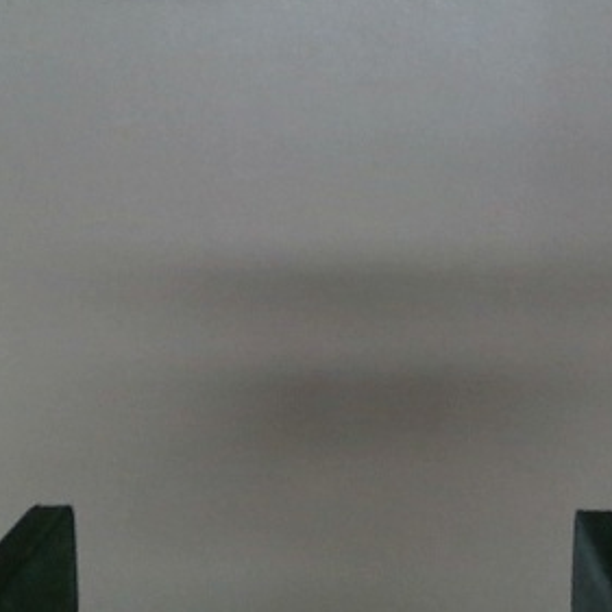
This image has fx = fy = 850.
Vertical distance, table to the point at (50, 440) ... 0.0 cm
